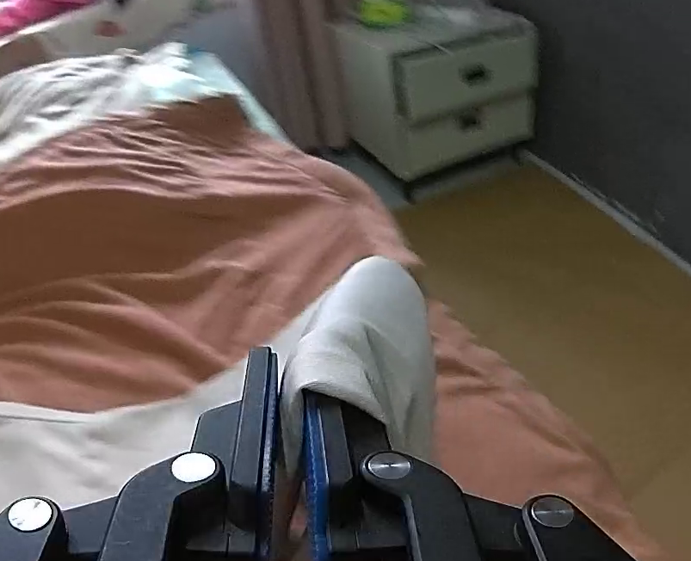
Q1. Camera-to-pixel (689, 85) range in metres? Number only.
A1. 0.835

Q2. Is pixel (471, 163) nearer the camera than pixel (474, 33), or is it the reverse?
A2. pixel (474, 33)

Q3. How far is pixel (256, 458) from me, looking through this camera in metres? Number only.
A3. 0.083

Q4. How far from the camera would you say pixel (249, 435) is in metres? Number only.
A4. 0.089

